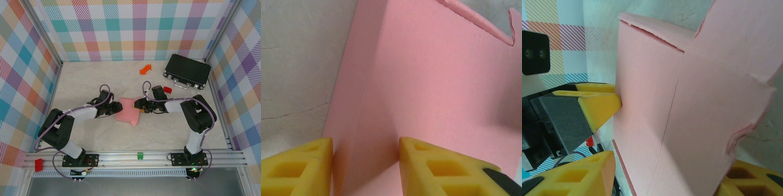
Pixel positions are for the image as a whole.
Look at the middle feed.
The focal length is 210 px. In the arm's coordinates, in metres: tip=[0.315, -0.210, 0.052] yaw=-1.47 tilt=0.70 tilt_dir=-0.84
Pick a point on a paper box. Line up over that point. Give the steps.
Paper box: at (434, 75)
Where the gripper would land: (365, 148)
Offset right in the picture ≈ 0.034 m
Offset up in the picture ≈ 0.032 m
Picture right, in the arm's axes = (cos(yaw), sin(yaw)) = (cos(-1.47), sin(-1.47)) = (0.101, -0.995)
Picture up, in the arm's axes = (-sin(yaw), cos(yaw)) = (0.995, 0.101)
Move = offset right × picture right + offset up × picture up = 0.034 × (0.101, -0.995) + 0.032 × (0.995, 0.101) = (0.035, -0.031) m
New position = tip + move = (0.315, -0.210) + (0.035, -0.031) = (0.350, -0.241) m
Length of the move = √(0.035² + (-0.031)²) = 0.047 m
Lined up to begin with (within 0.02 m)? 0.047 ≥ 0.02, so no
